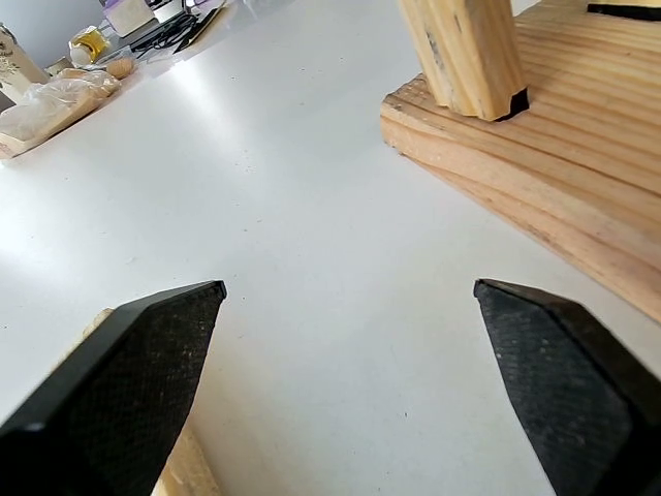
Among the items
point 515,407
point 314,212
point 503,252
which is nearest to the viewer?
point 515,407

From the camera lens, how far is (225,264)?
0.173 m

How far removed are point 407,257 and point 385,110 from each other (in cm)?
8.7

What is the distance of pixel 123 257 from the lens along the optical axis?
0.206 m

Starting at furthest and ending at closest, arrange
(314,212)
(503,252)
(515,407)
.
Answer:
(314,212), (503,252), (515,407)

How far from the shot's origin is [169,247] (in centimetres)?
19.8

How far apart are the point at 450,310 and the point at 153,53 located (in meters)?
0.749

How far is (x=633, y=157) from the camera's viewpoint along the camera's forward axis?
0.342 feet

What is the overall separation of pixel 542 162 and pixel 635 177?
0.089ft

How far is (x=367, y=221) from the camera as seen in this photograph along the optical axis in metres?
0.160

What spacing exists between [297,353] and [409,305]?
49 mm

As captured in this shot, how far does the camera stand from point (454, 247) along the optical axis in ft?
0.441

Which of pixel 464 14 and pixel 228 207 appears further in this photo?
pixel 228 207

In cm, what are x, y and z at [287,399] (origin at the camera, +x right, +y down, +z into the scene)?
(-2.0, 4.9, 11.7)

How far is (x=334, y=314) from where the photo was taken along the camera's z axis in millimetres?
133

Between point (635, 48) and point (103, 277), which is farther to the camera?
point (103, 277)

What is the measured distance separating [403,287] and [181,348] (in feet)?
0.283

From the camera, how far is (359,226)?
159mm

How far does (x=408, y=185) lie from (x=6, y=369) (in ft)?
0.813

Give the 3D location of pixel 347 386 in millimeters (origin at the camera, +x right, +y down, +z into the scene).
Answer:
(3, 43, 114)

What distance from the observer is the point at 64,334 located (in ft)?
0.582

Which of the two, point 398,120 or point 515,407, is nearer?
point 515,407

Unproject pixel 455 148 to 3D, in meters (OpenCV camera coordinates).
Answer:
(0.050, -0.052, 0.135)
